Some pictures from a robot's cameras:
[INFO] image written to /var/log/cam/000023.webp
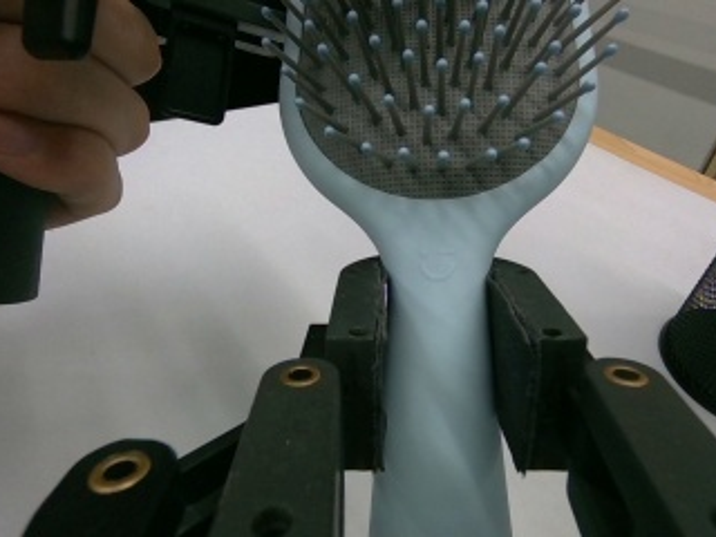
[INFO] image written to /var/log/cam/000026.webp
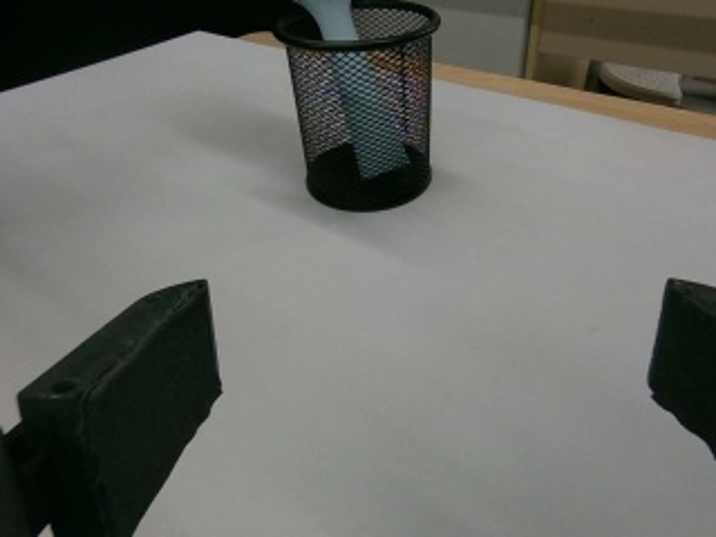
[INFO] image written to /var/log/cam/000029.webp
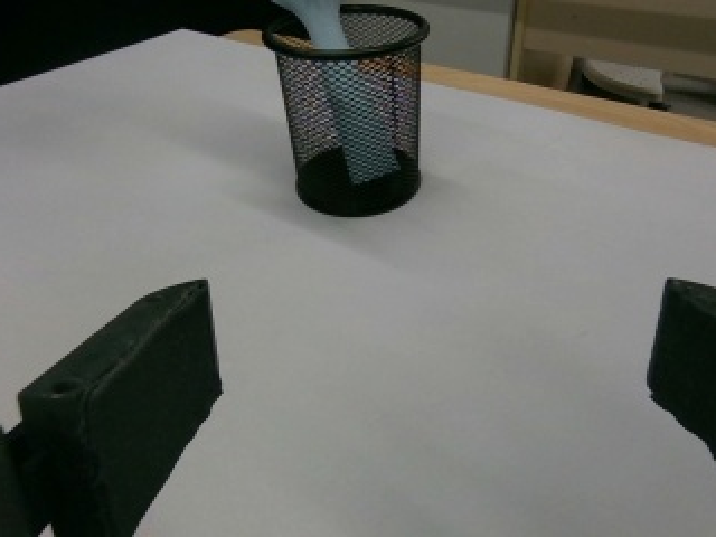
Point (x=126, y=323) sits 0.076m from the camera.
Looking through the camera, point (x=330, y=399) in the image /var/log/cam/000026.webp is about 0.196m away.
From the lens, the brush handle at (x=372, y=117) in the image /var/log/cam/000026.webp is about 0.259m away.
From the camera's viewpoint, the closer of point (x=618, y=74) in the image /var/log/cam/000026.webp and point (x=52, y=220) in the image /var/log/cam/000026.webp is point (x=52, y=220) in the image /var/log/cam/000026.webp.
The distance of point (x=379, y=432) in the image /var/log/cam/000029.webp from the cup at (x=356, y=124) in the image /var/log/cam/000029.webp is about 0.158m.
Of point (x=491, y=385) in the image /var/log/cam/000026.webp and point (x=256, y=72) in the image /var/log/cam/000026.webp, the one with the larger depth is point (x=256, y=72) in the image /var/log/cam/000026.webp.
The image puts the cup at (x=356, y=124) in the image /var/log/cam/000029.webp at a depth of 0.260m.
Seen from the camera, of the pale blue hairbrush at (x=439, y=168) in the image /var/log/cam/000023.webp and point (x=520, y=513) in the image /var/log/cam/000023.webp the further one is point (x=520, y=513) in the image /var/log/cam/000023.webp.
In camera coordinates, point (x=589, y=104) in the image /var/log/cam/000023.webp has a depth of 0.093m.
